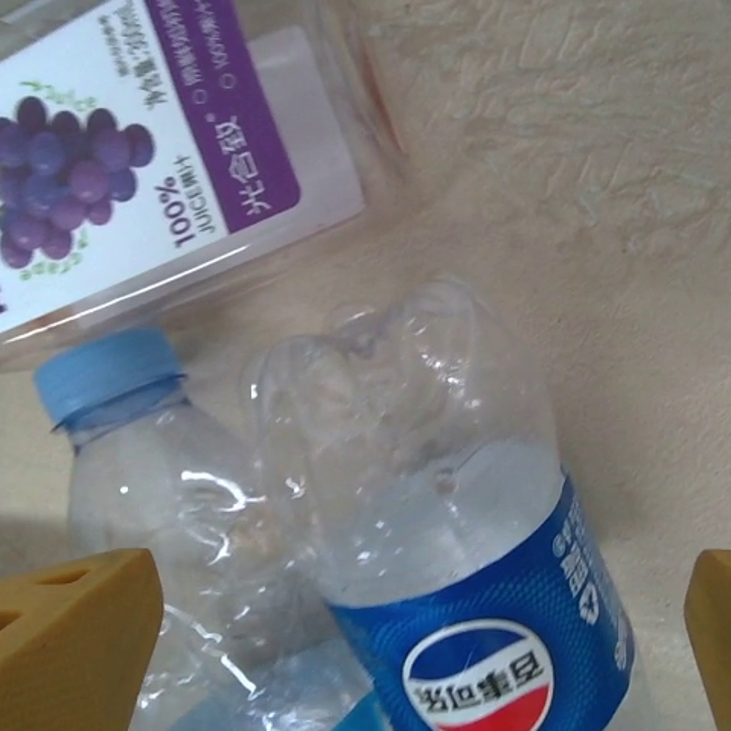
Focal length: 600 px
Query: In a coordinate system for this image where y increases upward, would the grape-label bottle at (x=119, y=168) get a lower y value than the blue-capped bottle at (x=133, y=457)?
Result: no
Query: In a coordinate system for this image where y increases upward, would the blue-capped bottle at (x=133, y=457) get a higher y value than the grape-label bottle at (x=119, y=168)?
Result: no
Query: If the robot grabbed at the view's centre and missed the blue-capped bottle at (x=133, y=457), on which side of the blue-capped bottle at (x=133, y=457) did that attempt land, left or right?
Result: right
